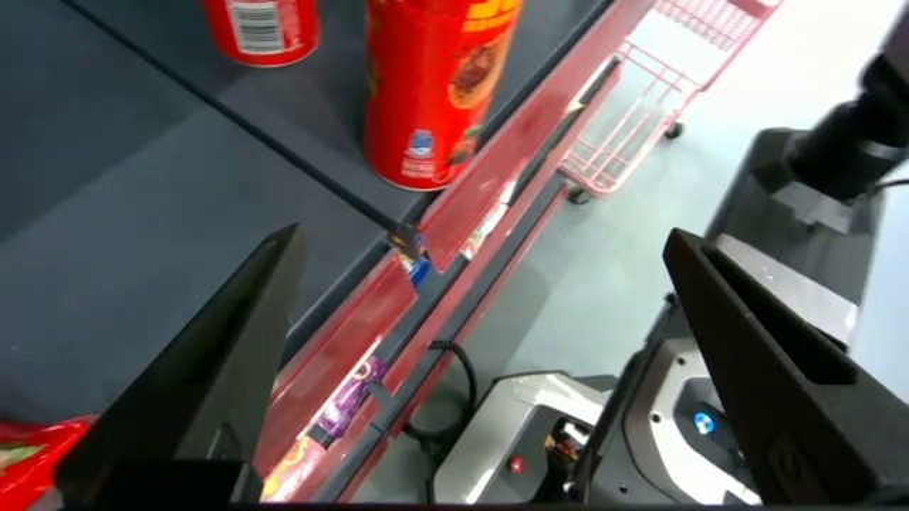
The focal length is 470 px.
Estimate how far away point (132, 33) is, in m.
0.280
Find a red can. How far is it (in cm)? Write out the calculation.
Position in the image: (263, 29)
Opposite edges: (212, 33), (318, 33)
Apparent span = 318 - 212 = 106 px
Actual span ≈ 6.1 cm
Depth = focal length * actual span / apparent span = 470 * 6.1 / 106 = 27.0 cm
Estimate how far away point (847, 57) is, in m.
2.002
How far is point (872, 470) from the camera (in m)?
0.068
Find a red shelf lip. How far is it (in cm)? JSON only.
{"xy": [452, 217], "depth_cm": 28.3}
